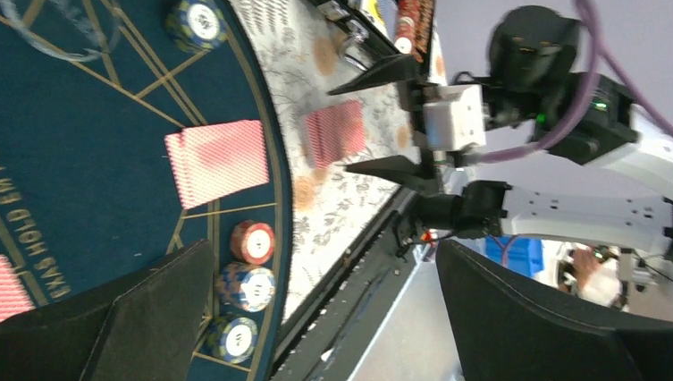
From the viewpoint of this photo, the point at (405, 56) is 0.352 meters away.
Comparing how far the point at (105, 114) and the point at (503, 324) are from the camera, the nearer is the point at (503, 324).
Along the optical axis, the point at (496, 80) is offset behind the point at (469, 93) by 0.061 meters.
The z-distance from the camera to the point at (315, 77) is 0.459 meters.
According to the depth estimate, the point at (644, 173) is 0.394 meters from the camera.
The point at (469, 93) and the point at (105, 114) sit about 0.276 meters from each other.
